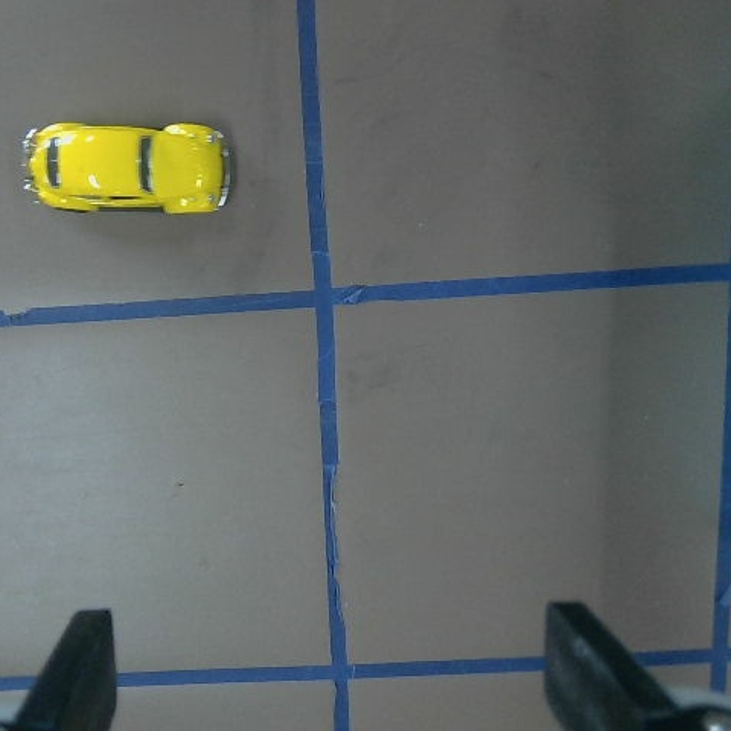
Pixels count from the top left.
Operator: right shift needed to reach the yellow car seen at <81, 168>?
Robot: no
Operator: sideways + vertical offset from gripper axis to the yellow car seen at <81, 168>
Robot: 11.6 cm to the left; 14.4 cm up
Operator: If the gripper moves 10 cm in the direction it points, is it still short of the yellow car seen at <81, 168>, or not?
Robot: yes
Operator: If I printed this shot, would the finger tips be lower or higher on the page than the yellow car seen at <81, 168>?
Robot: lower
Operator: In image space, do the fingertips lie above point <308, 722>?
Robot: yes
